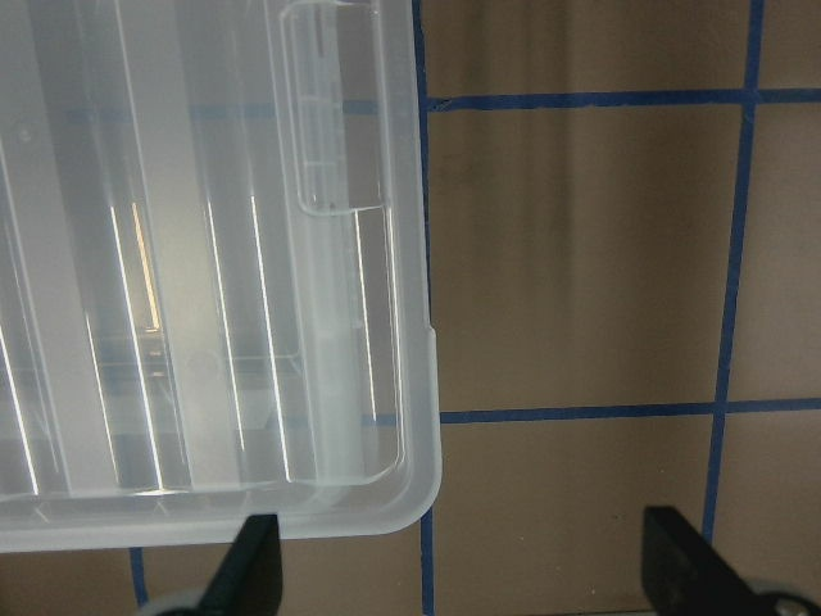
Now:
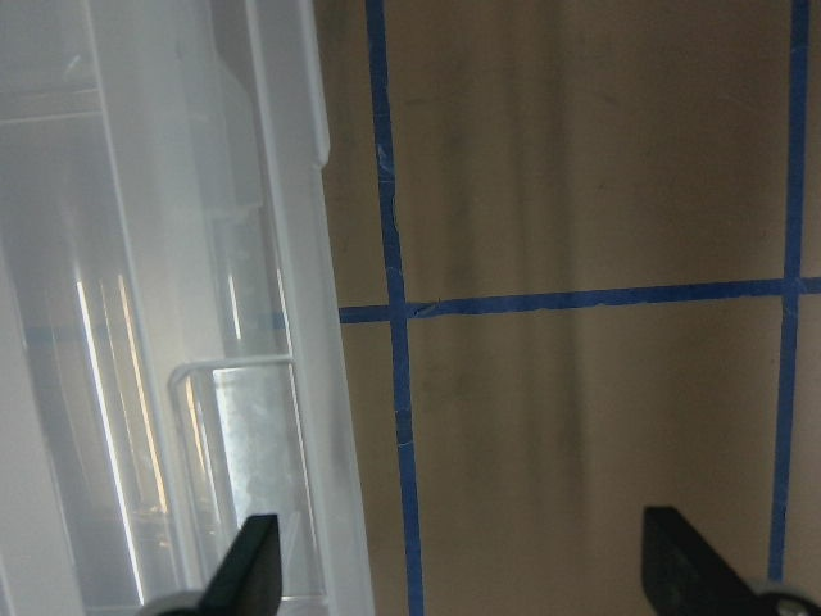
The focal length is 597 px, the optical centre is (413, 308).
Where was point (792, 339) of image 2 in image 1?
[748, 143]
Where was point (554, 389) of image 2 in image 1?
[549, 179]
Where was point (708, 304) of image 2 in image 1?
[680, 109]
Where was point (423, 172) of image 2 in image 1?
out of view
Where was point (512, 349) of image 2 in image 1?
[515, 142]
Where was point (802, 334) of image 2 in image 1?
[757, 138]
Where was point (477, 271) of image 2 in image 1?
[489, 71]
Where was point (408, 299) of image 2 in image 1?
[429, 94]
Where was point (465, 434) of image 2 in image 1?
[472, 217]
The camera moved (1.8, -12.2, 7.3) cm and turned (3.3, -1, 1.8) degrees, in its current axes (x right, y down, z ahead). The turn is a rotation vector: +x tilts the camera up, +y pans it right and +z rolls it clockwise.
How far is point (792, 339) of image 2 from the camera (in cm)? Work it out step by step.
In image 1: (748, 143)
Lens distortion: small
Without the rotation = (748, 143) rotated by (-3.3, 1, -1.8) degrees = (752, 168)
Shift in y = 168 - 339 = -171 px
Pixels from centre = 168 - 308 = -140 px
Depth = (focal length × move down - pixels from centre × move ahead) / shift = (597 × (-12.2) - (-140) × 7.3) / (-171) = (-7283.4 - (-1022)) / (-171) = -6261.4 / (-171) = 36.6 cm
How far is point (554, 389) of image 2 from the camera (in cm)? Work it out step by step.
In image 1: (549, 179)
Lens distortion: small
Without the rotation = (549, 179) rotated by (-3.3, 1, -1.8) degrees = (555, 210)
Shift in y = 210 - 389 = -179 px
Pixels from centre = 210 - 308 = -98 px
Depth = (focal length × move down - pixels from centre × move ahead) / shift = (597 × (-12.2) - (-98) × 7.3) / (-179) = (-7283.4 - (-715.4)) / (-179) = -6568 / (-179) = 36.7 cm
